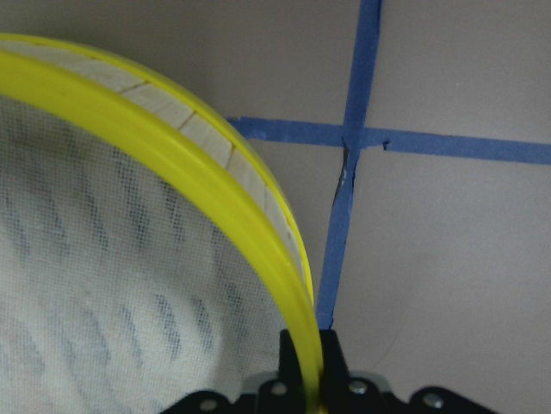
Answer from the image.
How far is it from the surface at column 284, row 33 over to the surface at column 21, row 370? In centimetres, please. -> I get 18.0 cm.
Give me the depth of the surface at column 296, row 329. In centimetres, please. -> Close to 12.1 cm.
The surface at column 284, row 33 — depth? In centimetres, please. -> About 16.3 cm.
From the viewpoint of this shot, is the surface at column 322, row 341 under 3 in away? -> no
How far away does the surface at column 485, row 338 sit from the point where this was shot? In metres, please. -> Somewhere near 0.230 m.
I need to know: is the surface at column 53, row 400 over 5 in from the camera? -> yes
